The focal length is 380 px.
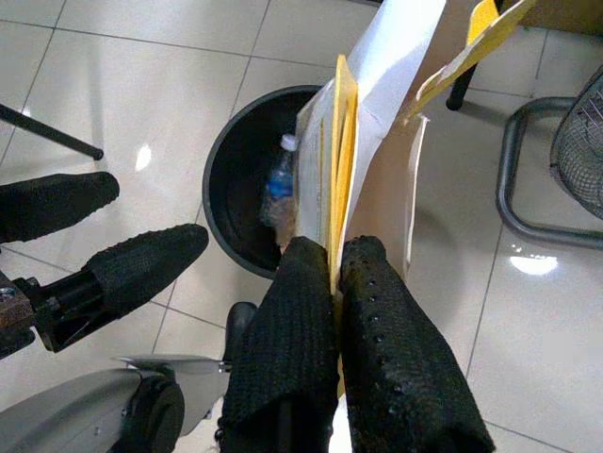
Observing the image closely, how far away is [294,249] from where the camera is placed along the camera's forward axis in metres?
0.09

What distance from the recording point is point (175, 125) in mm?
835

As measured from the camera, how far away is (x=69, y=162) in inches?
34.52

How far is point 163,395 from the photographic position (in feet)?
1.22

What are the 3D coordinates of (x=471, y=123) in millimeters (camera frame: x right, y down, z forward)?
(305, -179, 688)

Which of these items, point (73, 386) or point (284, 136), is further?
point (284, 136)

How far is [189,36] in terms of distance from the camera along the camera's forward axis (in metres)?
0.87

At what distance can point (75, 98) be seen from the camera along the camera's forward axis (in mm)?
910

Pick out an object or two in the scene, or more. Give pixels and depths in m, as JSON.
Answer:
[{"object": "flattened printed carton", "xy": [374, 103], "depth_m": 0.095}]

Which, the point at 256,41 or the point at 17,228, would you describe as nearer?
the point at 17,228

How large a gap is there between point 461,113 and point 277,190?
37.0 centimetres

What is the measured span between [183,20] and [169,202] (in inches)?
17.26

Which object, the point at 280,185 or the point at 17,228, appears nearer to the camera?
the point at 17,228

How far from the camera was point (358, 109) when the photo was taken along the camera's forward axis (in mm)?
94

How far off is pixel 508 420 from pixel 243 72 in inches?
31.91

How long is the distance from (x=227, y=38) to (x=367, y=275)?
0.90 meters

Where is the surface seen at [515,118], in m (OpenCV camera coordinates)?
(0.367, -0.179, 0.656)

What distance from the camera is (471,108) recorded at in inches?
27.29
